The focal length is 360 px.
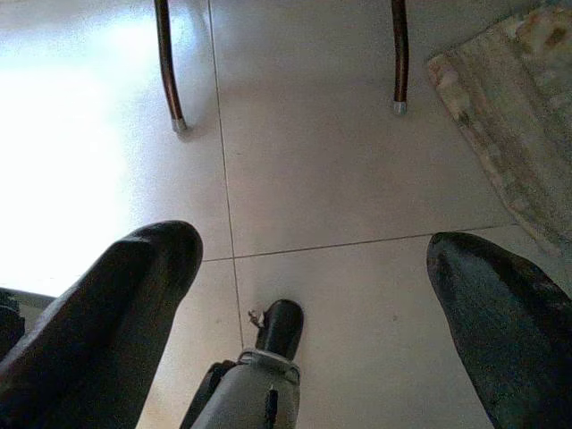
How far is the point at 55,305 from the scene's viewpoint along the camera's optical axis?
63 millimetres

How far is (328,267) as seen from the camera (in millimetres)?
634

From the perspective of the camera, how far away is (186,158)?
663 millimetres

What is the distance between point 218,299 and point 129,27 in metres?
0.552

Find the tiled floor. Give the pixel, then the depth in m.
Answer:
(313,134), 0.649 m

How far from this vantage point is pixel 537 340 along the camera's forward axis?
6.1 centimetres

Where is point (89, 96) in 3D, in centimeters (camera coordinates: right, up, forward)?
(-37.7, 21.8, 69.2)

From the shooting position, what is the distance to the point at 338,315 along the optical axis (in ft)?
2.047

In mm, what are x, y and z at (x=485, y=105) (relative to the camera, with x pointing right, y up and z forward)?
(354, 185, 639)

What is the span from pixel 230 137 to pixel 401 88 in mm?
322

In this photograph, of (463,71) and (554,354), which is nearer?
(554,354)

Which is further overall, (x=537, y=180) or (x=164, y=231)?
(x=537, y=180)

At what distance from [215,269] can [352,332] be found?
262 mm

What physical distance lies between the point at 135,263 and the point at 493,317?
7.2 cm

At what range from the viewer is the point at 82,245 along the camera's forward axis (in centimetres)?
66.1

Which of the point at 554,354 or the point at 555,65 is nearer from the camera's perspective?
the point at 554,354

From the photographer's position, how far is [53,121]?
693 mm

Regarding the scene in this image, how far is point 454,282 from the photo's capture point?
8.8cm
